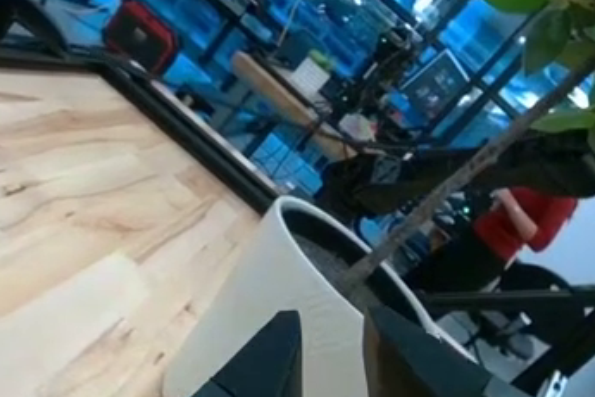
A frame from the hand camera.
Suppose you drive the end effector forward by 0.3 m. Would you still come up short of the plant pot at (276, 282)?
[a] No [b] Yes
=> [a] No
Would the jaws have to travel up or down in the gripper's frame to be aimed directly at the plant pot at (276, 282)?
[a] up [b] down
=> [b] down
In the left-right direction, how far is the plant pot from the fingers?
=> Left by 0.012 m
